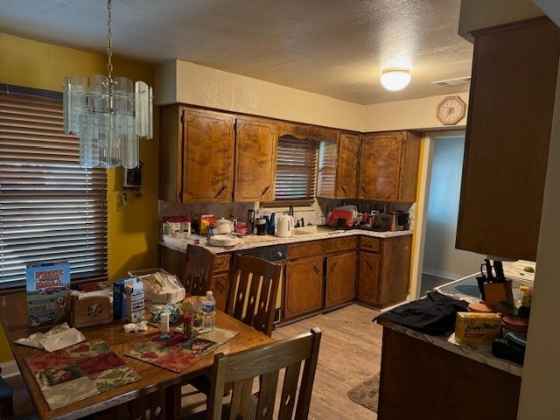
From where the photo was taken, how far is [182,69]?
3072 mm

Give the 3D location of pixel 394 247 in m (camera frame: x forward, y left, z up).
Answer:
(4.38, -1.33, -0.43)

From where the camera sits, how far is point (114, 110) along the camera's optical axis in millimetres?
1893

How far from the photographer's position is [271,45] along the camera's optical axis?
2602 mm

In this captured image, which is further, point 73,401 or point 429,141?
point 429,141

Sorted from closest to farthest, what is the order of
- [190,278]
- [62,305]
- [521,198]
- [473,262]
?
1. [521,198]
2. [62,305]
3. [190,278]
4. [473,262]

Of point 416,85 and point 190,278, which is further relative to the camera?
point 416,85

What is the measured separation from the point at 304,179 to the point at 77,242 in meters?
2.63

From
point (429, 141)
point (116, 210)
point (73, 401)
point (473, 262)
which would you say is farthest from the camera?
point (473, 262)

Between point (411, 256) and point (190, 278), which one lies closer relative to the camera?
point (190, 278)

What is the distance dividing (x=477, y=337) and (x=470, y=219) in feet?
1.66

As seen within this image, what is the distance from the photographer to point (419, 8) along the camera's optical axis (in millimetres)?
1972

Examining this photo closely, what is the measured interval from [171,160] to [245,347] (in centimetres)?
205

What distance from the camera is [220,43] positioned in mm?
2615

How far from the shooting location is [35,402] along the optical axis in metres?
1.24

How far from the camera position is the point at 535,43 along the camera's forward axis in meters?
1.42

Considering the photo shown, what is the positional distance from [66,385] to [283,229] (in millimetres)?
2647

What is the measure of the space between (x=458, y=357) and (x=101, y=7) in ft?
8.32

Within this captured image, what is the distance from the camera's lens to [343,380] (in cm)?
285

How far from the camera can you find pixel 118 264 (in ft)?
10.7

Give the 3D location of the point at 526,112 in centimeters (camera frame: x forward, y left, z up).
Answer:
(145, -96, 38)

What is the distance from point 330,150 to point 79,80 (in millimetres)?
3191

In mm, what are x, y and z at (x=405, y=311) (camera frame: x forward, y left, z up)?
(1914, -641, -520)
